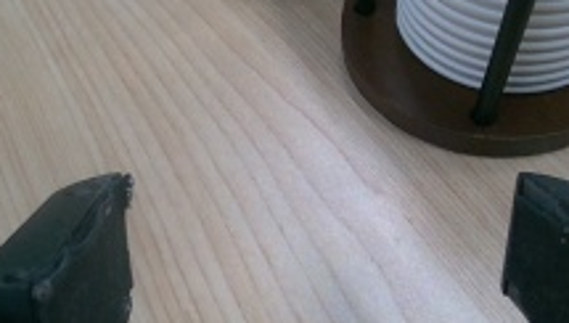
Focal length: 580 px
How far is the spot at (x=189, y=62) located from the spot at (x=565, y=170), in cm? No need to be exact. Looks like 14 cm.
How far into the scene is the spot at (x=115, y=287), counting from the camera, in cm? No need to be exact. 9 cm, roughly.
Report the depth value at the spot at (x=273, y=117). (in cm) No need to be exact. I'd estimate 21 cm.
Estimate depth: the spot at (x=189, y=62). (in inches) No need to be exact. Close to 9 in.
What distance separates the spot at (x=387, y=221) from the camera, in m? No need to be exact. Maybe 0.18 m.
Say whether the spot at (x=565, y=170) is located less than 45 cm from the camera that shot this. Yes
